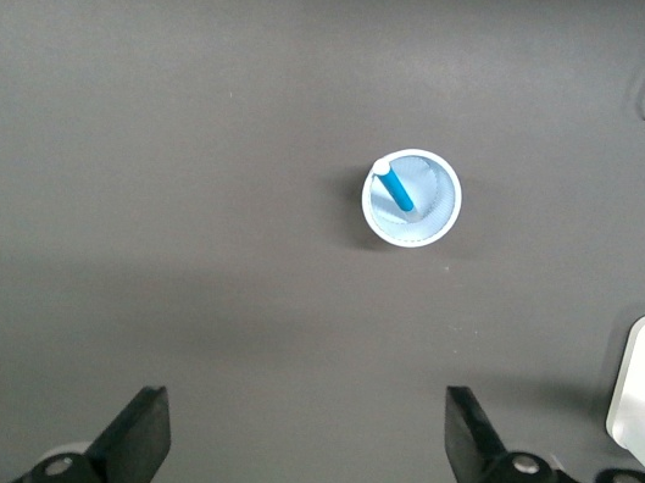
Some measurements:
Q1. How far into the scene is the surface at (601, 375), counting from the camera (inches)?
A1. 21.9 in

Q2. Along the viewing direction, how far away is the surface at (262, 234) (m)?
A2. 0.542 m

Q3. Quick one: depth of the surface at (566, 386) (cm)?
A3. 56.1 cm

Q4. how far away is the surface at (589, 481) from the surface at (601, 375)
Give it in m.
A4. 0.144 m

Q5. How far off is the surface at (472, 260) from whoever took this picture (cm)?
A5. 53.6 cm

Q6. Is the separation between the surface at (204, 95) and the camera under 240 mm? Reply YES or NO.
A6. NO

